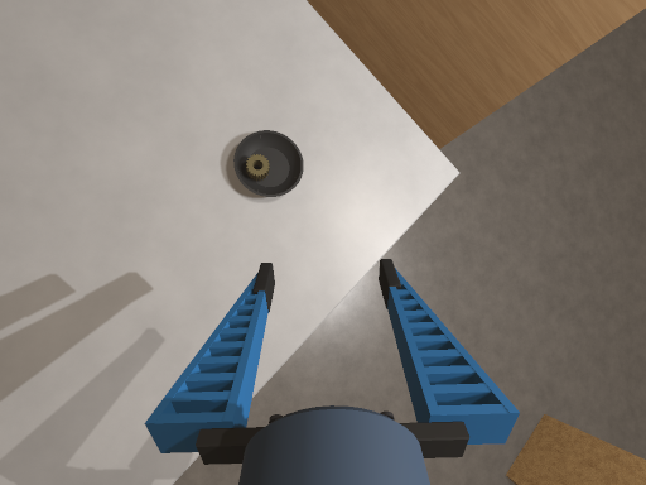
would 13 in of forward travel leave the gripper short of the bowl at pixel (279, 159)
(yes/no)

No.

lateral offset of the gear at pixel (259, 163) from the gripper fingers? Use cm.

Something like 7.3 cm left.

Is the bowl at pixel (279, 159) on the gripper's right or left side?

Left, I think.

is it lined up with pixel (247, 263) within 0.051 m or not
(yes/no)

No.

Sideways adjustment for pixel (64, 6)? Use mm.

Should be 281 mm left.

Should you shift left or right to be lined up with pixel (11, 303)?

It's left for pixel (11, 303).

